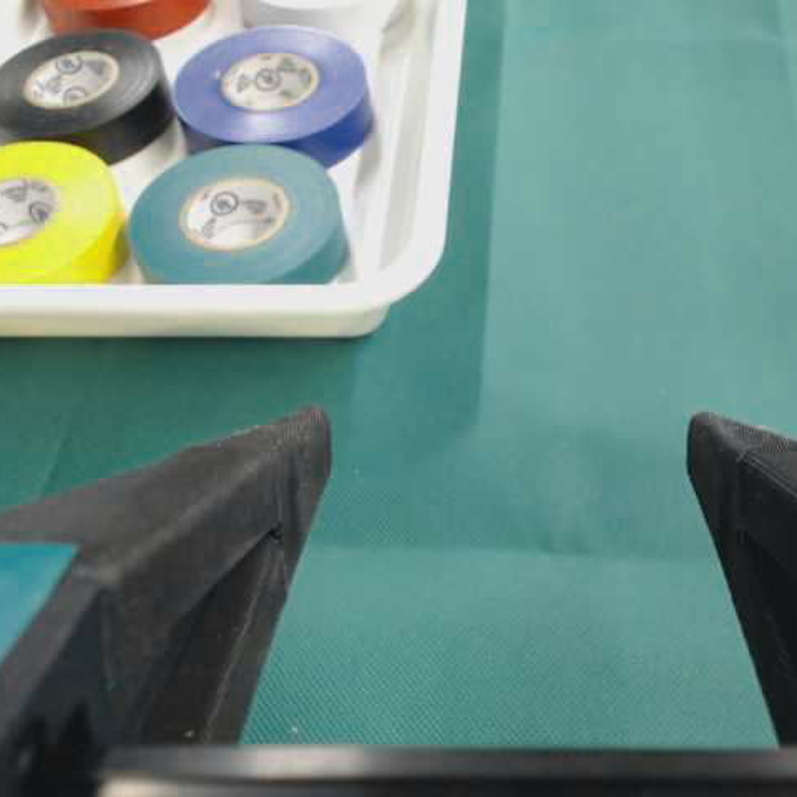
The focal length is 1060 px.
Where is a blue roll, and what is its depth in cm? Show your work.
Pixel: (276, 83)
Edges: (177, 80), (368, 102)
Size in the image = sqrt((368 - 177)^2 + (102 - 80)^2) = 192 px
True size ≈ 7.6 cm
Depth = focal length * true size / size in the image = 1060 * 7.6 / 192 = 42.0 cm
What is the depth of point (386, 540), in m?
0.30
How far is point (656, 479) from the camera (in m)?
0.31
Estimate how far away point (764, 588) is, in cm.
13.8
